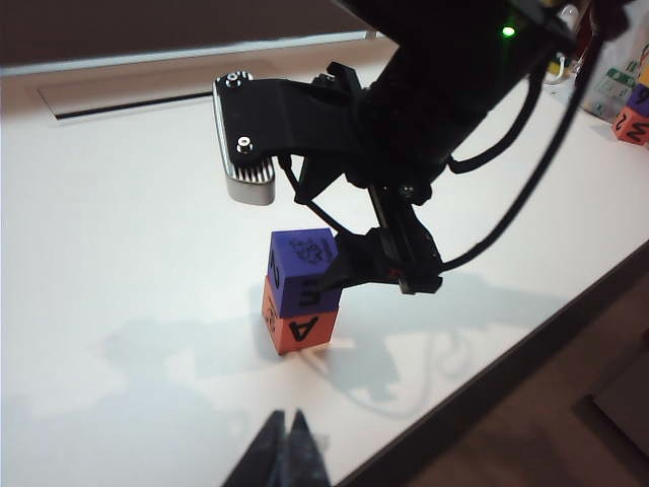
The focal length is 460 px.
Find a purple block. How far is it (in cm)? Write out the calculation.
Position in the image: (300, 254)
Endpoints: (299, 230), (307, 314)
Size in pixels = √((307 - 299)² + (314 - 230)²) = 84 px
Real size ≈ 6.9 cm
Depth = focal length × real size / size in pixels = 460 × 6.9 / 84 = 37.8 cm
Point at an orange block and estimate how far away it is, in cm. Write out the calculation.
Position in the image: (294, 334)
Endpoints: (261, 309), (327, 341)
Size in pixels = √((327 - 261)² + (341 - 309)²) = 73 px
Real size ≈ 6.7 cm
Depth = focal length × real size / size in pixels = 460 × 6.7 / 73 = 42.2 cm
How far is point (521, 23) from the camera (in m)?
0.193
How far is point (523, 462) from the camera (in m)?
1.133
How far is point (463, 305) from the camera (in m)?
0.494
